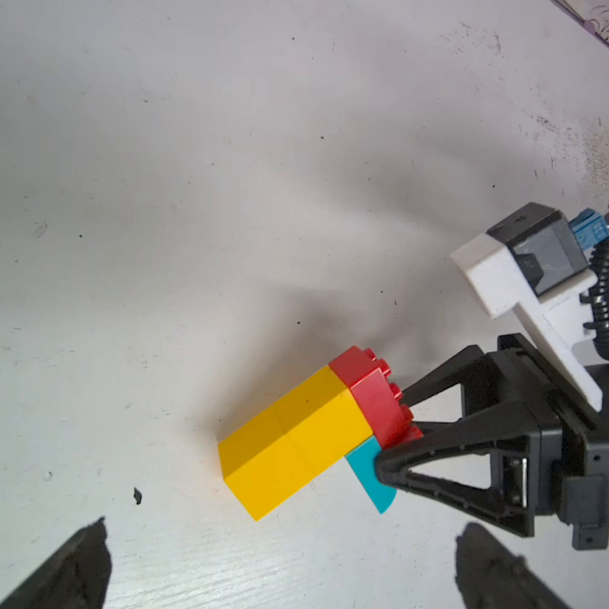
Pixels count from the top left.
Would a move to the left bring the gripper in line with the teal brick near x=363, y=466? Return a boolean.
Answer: False
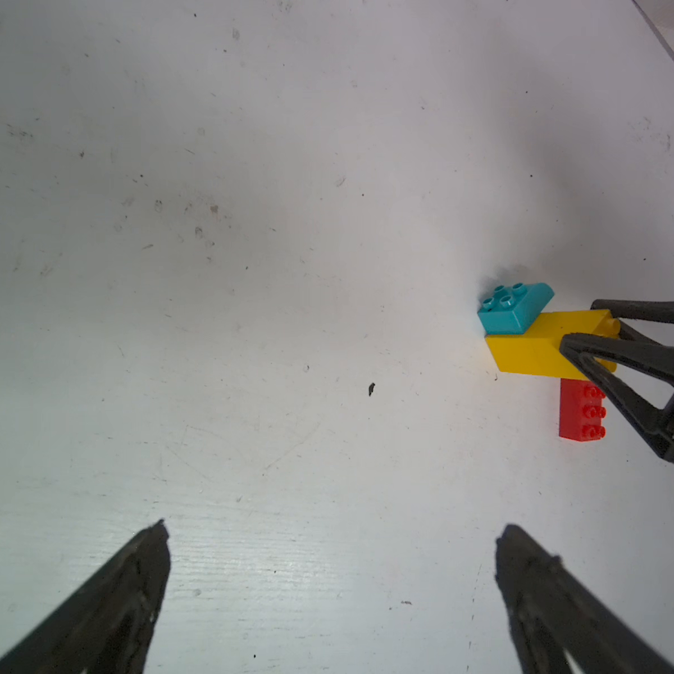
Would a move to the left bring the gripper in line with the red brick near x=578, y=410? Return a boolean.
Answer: False
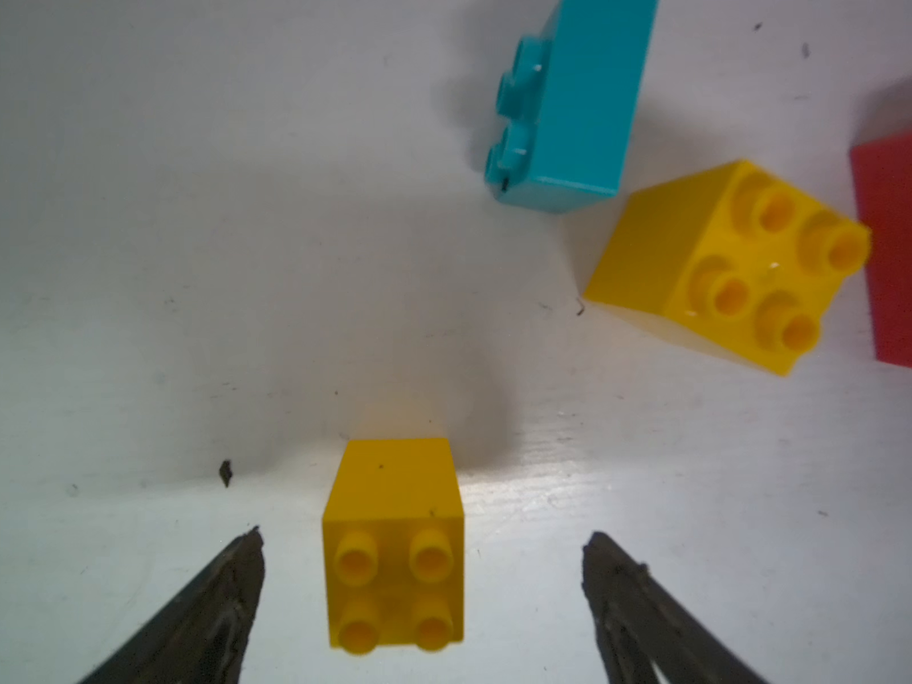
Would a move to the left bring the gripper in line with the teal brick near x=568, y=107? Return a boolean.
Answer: False
